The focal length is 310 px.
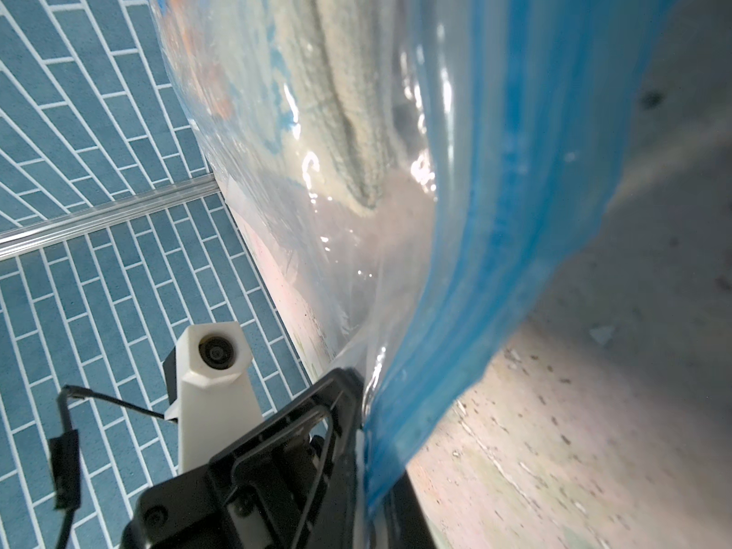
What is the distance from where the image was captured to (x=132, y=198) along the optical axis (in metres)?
0.709

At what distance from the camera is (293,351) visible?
2.344 feet

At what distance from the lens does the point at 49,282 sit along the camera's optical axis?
631mm

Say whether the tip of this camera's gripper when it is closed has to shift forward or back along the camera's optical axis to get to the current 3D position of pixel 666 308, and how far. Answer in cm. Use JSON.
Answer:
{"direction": "back", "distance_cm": 3.5}

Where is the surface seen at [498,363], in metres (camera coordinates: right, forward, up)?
(0.046, 0.107, -0.029)

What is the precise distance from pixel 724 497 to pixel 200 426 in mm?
176

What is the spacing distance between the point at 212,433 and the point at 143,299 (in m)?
0.663

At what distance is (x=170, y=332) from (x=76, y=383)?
176 millimetres

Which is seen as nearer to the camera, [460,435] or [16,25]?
[460,435]

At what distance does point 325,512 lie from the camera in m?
0.067

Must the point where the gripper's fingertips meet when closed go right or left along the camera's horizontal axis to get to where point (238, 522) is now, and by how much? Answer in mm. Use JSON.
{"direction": "left", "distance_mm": 47}

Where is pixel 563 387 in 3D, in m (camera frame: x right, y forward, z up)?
(0.056, 0.086, -0.030)

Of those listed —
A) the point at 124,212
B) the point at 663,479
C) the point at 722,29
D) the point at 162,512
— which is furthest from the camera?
the point at 124,212

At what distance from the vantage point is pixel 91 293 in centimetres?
64.5

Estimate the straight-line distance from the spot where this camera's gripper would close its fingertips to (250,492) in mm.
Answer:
56

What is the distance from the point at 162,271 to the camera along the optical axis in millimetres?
696

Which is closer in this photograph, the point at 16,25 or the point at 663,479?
the point at 663,479

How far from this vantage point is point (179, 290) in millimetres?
692

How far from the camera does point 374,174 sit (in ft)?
0.322

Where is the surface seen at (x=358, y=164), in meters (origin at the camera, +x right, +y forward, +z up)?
(-0.002, 0.102, 0.033)

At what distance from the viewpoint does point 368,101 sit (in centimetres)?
8.3

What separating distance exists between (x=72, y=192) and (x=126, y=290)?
0.204 m

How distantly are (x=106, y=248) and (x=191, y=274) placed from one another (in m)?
0.183

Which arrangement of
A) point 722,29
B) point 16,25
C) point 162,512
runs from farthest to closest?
point 16,25
point 162,512
point 722,29

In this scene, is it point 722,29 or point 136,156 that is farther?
point 136,156

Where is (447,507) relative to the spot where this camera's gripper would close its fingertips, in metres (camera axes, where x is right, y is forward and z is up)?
(0.056, 0.113, -0.095)

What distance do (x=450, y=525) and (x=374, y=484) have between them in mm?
190
